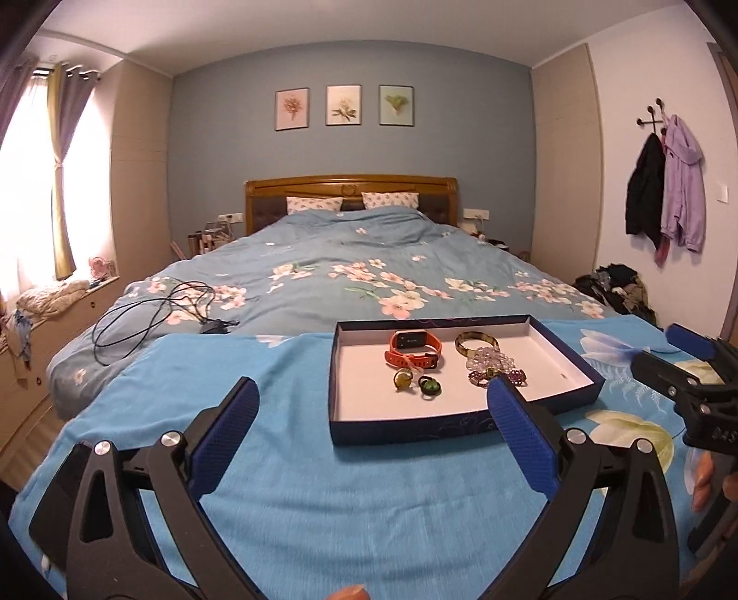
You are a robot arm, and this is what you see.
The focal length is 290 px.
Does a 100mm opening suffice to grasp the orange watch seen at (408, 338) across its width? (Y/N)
Y

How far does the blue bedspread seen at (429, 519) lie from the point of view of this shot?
150mm

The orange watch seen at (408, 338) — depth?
367mm

